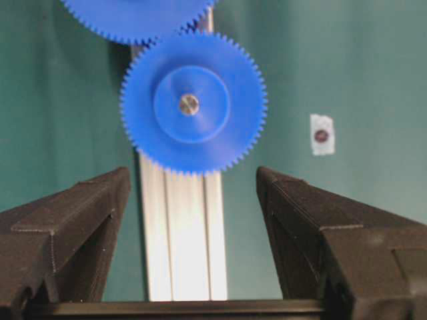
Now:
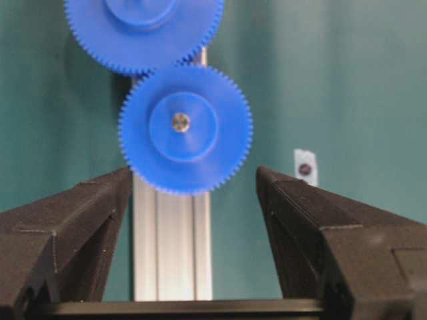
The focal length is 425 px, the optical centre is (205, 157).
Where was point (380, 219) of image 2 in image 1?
on the gripper
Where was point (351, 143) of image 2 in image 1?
[372, 107]
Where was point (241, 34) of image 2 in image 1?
out of view
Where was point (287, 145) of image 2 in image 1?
[303, 110]
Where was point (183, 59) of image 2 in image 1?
[188, 25]
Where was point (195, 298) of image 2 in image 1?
[209, 271]
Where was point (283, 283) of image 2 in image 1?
on the gripper
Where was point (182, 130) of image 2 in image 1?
[191, 113]
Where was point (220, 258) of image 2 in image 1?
[233, 230]
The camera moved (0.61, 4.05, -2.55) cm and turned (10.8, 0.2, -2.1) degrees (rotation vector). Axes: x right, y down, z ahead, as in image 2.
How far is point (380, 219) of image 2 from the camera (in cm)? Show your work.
Same point in image 1: it moves with the camera, so can't triangulate
Depth by eye ~ 9.7 cm
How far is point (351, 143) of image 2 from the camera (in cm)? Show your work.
Same point in image 1: (372, 107)
Lens distortion: small
Corrected for the turn = (372, 107) rotated by (-10.8, -0.2, 2.1) degrees = (370, 193)
Disparity in y = 193 - 143 = 50 px
Pixels from centre = 193 - 157 = 36 px
Depth = (focal length * move down - pixels from centre * move ahead) / disparity = (425 * 4.05 - 36 * (-2.55)) / 50 = (1721.25 - (-91.8)) / 50 = 1813.05 / 50 = 36.3 cm
